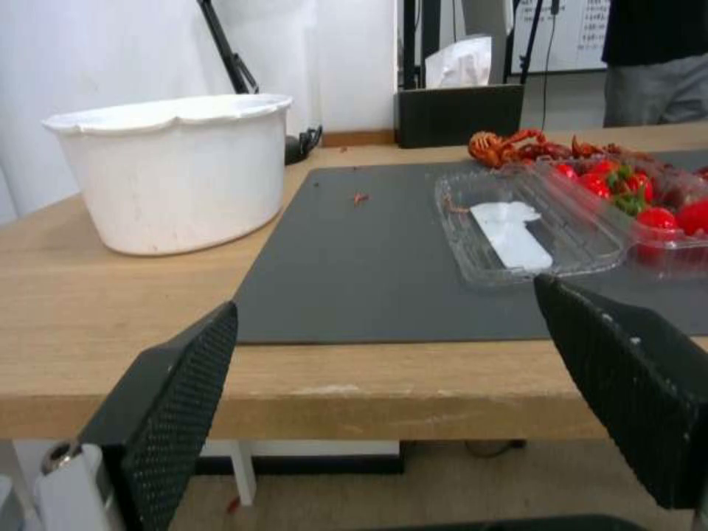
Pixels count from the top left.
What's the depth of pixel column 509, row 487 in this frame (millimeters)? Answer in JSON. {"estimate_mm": 1030}
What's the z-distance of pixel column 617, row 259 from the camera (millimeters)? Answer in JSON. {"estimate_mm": 233}
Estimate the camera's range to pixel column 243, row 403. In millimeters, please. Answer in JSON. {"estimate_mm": 182}
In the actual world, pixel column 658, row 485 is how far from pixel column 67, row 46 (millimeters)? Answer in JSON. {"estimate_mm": 1044}
